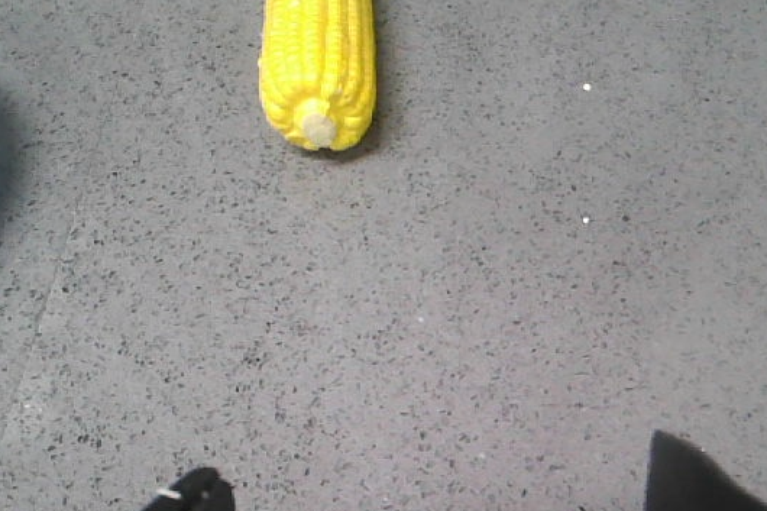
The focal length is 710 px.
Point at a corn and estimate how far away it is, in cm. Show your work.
Position in the image: (317, 83)
Endpoints: (259, 69), (374, 69)
Size in the image = 374 - 259 = 115 px
Actual size: about 4.8 cm
Distance = focal length * actual size / size in the image = 710 * 4.8 / 115 = 29.6 cm
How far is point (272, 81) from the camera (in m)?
0.296
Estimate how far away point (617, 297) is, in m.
0.292
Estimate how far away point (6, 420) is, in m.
0.259
